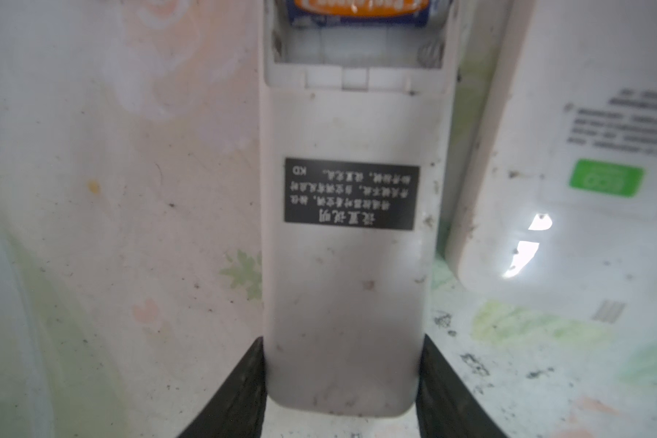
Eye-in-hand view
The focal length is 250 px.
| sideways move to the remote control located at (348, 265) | right: 3 mm |
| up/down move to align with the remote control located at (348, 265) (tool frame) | up: 41 mm |
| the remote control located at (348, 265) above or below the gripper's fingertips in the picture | above |
